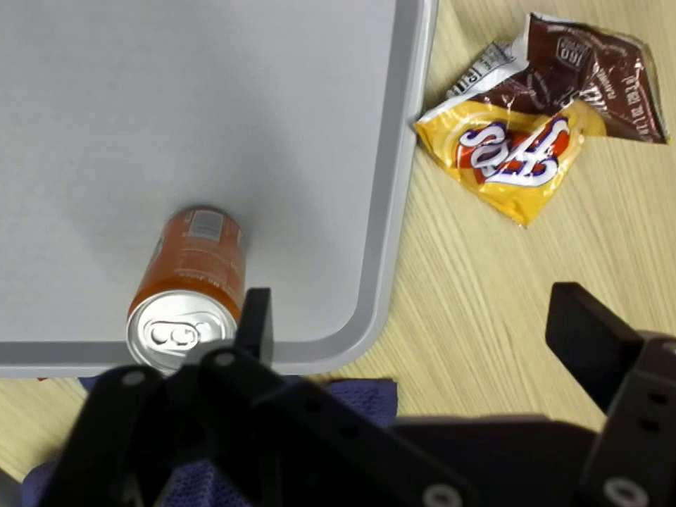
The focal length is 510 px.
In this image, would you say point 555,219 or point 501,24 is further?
point 555,219

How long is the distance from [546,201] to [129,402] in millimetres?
312

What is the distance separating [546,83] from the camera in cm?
29.3

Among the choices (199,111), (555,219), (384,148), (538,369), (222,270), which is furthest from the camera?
(538,369)

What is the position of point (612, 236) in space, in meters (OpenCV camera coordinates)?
(0.201, -0.013, 0.387)

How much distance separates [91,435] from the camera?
0.09 meters

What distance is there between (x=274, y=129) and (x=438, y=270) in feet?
0.52

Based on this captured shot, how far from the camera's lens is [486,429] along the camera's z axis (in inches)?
3.66

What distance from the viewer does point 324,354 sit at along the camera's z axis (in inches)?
15.09

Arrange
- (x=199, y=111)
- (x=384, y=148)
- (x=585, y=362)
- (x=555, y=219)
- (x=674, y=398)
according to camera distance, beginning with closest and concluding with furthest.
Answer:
(x=674, y=398) → (x=585, y=362) → (x=199, y=111) → (x=384, y=148) → (x=555, y=219)

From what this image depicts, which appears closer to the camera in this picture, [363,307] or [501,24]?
[501,24]

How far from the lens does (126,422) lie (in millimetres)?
91

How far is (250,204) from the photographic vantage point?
33.2 cm

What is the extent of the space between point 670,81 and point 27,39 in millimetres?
388

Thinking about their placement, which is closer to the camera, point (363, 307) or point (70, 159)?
point (70, 159)

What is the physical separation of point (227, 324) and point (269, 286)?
4.44 inches

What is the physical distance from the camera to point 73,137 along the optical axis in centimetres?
29.8

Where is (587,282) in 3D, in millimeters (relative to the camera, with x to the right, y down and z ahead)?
(190, 22, 403)

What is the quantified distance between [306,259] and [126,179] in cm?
12.8

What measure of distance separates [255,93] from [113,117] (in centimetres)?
8.5

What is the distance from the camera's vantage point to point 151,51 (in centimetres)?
28.3

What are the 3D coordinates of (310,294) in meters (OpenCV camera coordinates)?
(-0.020, 0.030, 0.371)

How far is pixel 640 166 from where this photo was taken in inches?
14.34
